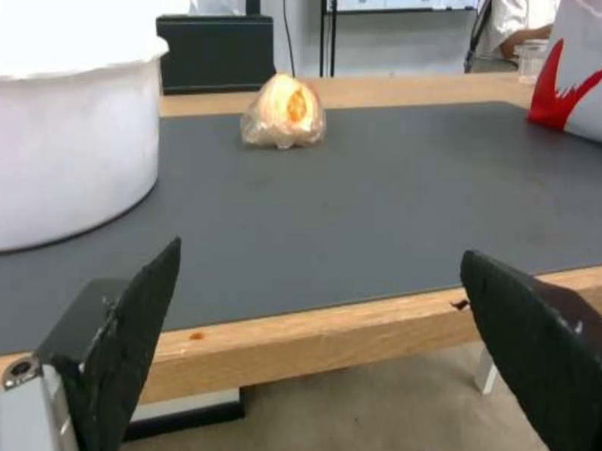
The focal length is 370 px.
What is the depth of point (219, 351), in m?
0.210
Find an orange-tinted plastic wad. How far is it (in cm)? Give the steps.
Position in the image: (284, 111)
Endpoints: (249, 106), (324, 117)
Size in the image = sqrt((324 - 249)^2 + (117 - 106)^2) = 76 px
True size ≈ 9.1 cm
Depth = focal length * true size / size in the image = 370 * 9.1 / 76 = 44.3 cm
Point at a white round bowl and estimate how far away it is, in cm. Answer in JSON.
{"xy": [35, 141], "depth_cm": 24.2}
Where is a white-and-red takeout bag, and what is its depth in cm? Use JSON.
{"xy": [600, 88], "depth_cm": 42.5}
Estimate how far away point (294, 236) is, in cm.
29.4
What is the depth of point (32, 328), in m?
0.215
